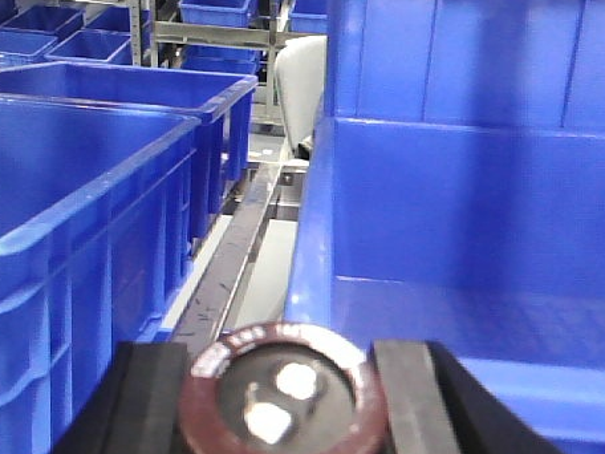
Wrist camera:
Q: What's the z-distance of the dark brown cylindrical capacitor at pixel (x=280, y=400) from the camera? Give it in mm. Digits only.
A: 91
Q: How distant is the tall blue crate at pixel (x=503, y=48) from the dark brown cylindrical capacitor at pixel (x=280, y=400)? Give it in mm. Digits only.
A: 595
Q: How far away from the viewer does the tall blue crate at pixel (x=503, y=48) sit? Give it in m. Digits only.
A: 0.621
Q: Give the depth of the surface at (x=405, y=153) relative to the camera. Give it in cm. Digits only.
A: 63.5
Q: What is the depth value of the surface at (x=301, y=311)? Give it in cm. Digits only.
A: 24.4
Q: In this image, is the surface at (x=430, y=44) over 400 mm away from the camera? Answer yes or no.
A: Yes.
